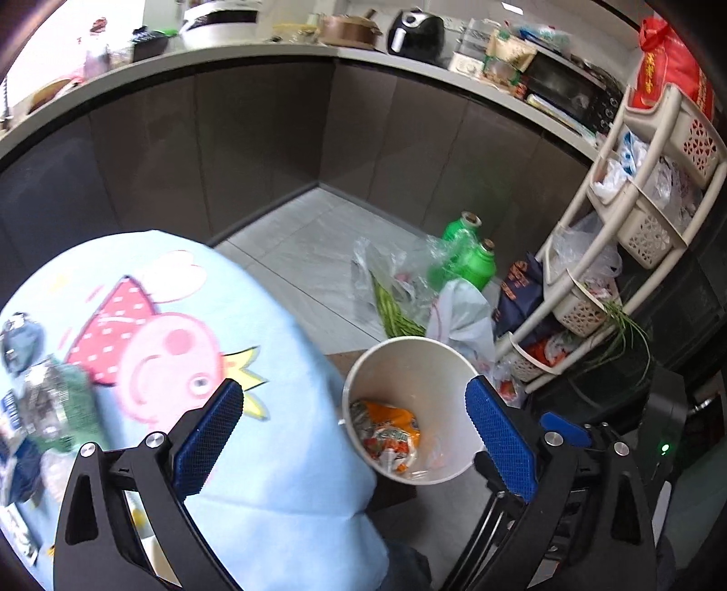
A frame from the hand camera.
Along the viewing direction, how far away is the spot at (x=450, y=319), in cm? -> Looks like 79.9 cm.
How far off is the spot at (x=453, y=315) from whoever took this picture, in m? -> I'd say 0.811 m.
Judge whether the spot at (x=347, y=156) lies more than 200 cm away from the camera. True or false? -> False
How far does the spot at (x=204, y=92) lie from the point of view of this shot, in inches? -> It's 22.4 in away.
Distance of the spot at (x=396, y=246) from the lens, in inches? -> That's 49.6 in.
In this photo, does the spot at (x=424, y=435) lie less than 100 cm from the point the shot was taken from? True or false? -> True
